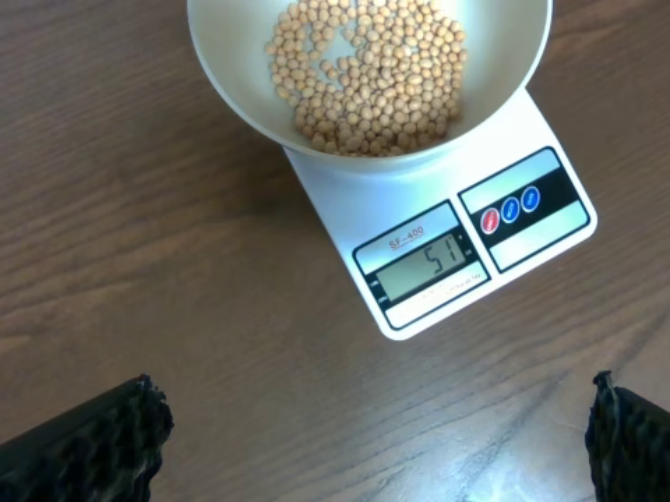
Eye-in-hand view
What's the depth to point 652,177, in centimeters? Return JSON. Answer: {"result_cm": 27.6}
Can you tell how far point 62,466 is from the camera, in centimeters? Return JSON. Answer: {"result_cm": 7.4}
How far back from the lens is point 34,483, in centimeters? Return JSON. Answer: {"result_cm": 6.8}
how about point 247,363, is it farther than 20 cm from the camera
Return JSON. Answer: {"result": true}
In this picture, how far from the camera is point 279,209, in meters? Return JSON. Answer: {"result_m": 0.300}
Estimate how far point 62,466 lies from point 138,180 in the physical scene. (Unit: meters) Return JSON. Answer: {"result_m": 0.268}
